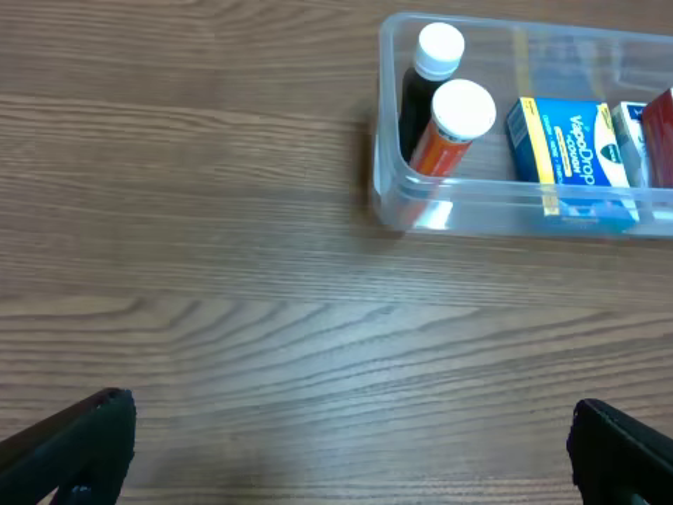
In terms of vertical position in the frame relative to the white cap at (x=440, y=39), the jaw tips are further down.
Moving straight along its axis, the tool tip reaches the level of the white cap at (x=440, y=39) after 24.1cm.
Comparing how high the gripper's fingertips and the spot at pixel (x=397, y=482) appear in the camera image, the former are higher.
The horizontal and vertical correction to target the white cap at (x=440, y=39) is 5.6cm right and 6.7cm up.
